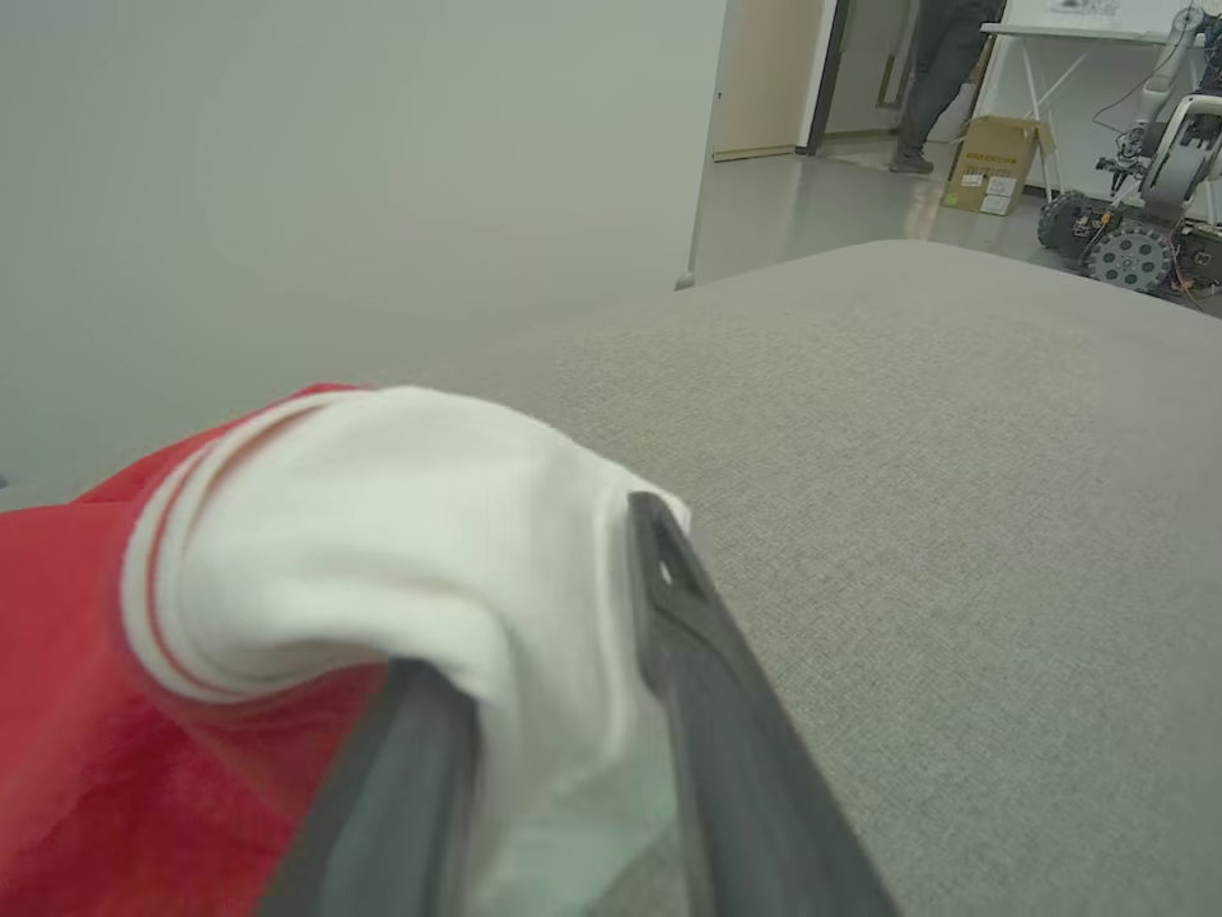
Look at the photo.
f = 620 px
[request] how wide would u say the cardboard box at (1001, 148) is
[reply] Best guess: 28.0 centimetres.
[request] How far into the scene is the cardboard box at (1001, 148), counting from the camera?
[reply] Maybe 248.6 centimetres.
